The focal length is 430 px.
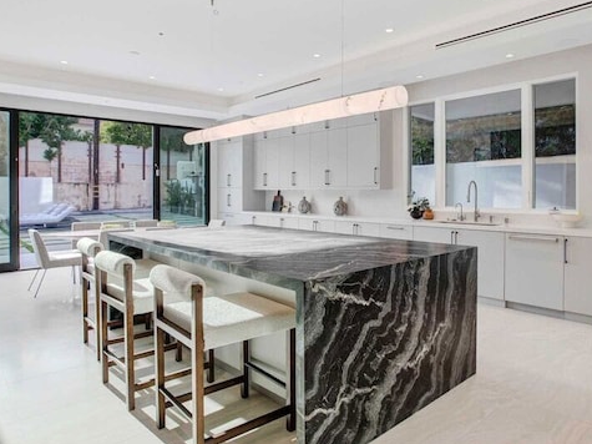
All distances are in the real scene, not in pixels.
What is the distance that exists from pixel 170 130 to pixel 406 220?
15.9 ft

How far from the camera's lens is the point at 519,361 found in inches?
125

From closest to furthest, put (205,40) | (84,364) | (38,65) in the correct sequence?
(84,364), (205,40), (38,65)

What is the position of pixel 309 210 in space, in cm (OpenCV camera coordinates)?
(23, -20, 721)

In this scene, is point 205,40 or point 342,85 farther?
point 342,85

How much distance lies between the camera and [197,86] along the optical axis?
679 centimetres

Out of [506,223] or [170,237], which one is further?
[506,223]

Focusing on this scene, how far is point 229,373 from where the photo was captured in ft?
10.0

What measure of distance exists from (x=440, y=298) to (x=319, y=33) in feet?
10.5

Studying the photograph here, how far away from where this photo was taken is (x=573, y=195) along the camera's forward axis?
450 cm

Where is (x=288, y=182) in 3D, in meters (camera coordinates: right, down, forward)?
(-0.12, -0.66, 7.20)

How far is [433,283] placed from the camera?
8.14ft

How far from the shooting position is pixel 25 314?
4404mm

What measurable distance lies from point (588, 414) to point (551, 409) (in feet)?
0.60

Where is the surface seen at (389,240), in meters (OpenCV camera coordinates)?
(0.69, 0.13, 3.22)

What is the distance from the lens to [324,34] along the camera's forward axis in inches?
179

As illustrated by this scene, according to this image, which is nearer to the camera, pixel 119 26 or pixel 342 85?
pixel 119 26

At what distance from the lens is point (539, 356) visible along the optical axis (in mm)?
3269

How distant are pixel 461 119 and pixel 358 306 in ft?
13.7

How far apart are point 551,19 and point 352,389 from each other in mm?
3498

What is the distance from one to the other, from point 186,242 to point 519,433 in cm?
227

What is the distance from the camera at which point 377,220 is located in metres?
5.69

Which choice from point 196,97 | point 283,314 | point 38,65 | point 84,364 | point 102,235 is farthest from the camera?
point 196,97
